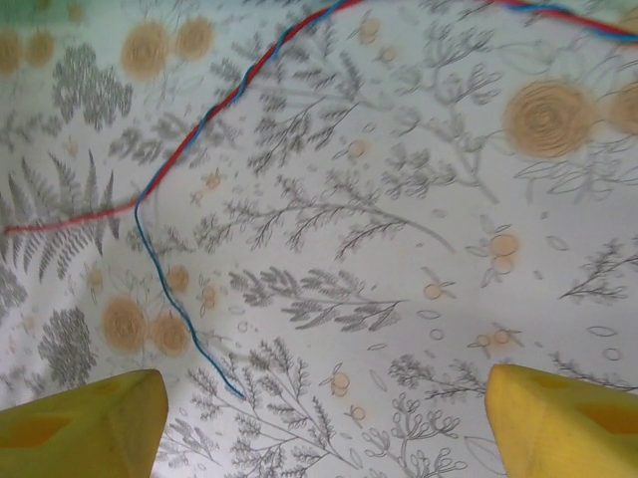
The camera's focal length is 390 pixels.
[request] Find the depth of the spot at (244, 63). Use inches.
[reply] 9.7 in
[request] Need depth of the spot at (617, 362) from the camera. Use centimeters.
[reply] 18.0 cm
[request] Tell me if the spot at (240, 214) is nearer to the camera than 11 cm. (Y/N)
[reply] N
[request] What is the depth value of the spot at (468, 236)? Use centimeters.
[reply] 20.2 cm
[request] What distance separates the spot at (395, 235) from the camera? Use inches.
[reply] 8.4 in
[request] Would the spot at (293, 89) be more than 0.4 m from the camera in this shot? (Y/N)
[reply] N
